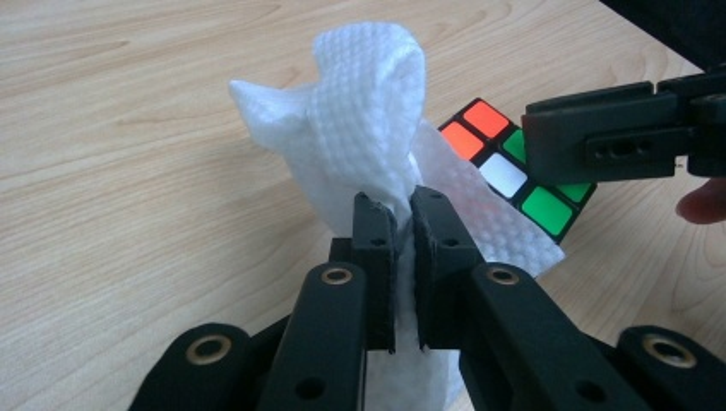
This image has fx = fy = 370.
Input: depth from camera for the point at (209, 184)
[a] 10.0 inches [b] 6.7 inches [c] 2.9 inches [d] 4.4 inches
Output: [b]
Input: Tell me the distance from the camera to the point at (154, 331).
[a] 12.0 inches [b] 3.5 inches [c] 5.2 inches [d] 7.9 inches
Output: [c]
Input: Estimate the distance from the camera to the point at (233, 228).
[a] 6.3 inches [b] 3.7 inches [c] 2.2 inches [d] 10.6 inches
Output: [a]
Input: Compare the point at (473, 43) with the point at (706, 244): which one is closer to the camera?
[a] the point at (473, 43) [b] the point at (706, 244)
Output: [b]
